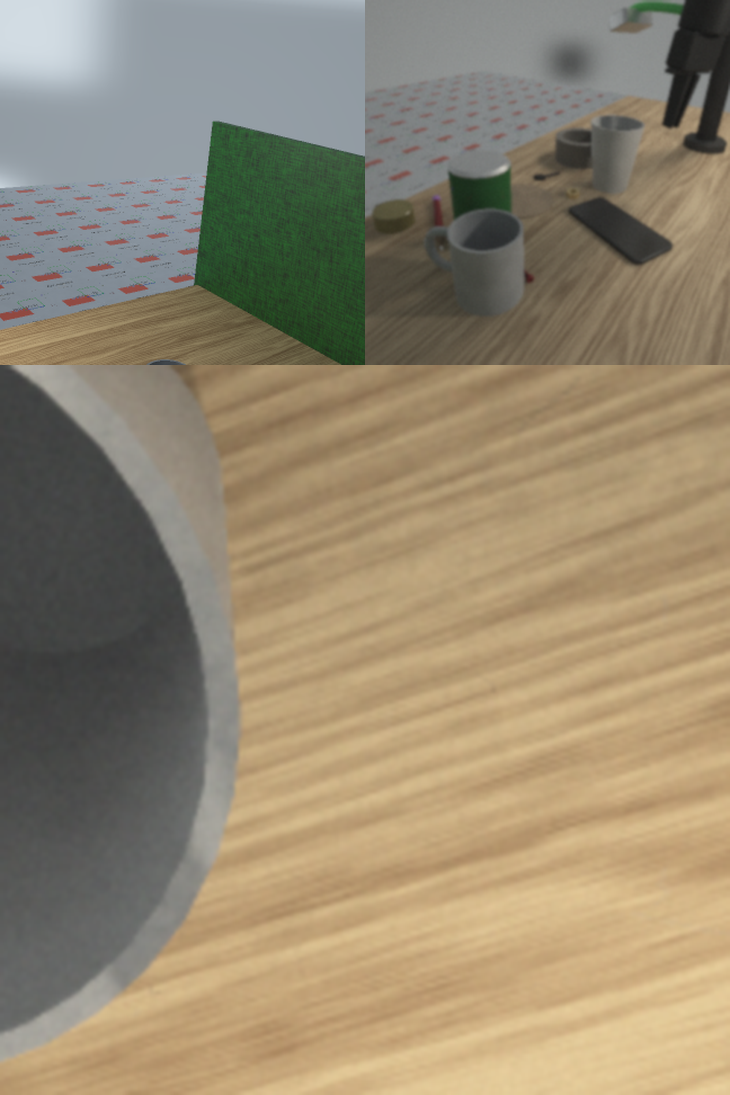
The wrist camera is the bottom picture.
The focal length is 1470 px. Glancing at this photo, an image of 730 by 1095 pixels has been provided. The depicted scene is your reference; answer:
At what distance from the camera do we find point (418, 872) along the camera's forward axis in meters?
0.27

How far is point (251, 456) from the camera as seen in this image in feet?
0.80

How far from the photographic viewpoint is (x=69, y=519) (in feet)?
0.79

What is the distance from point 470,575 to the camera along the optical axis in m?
0.25

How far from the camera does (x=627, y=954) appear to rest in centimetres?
27.2
